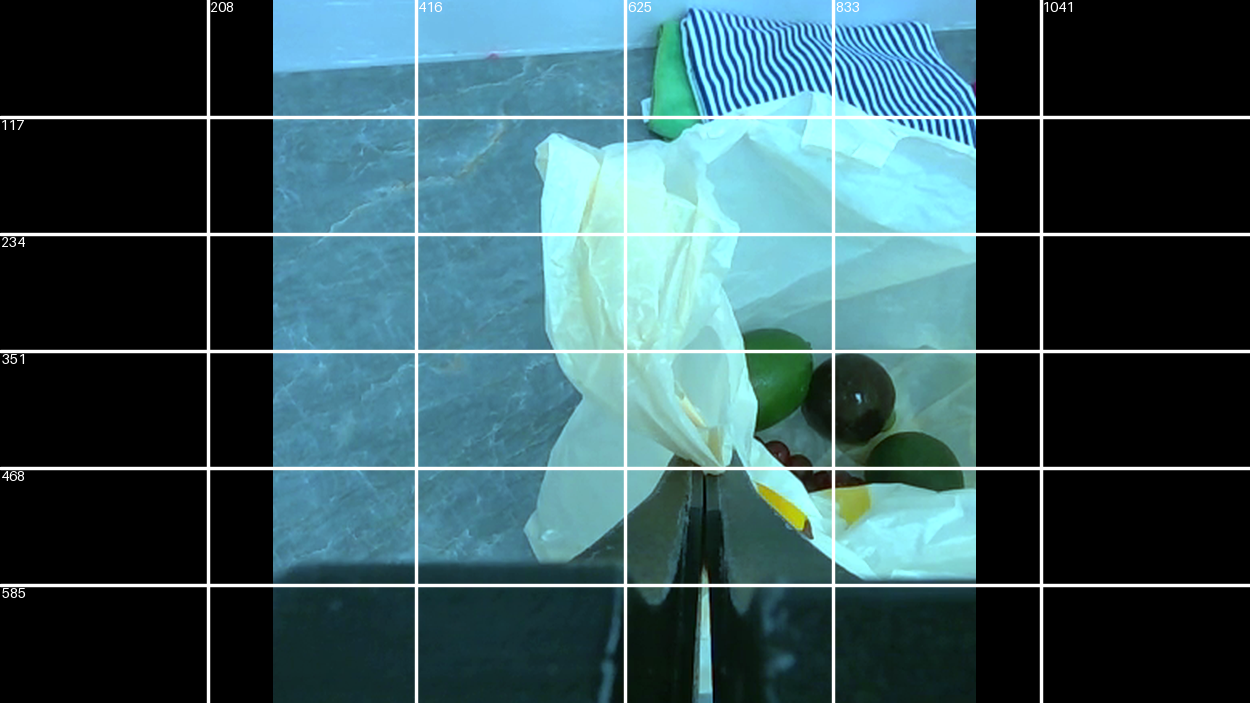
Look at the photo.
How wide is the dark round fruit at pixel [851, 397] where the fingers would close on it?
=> Maybe 5.9 centimetres.
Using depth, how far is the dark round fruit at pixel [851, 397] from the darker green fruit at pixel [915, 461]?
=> The distance is about 5.9 centimetres.
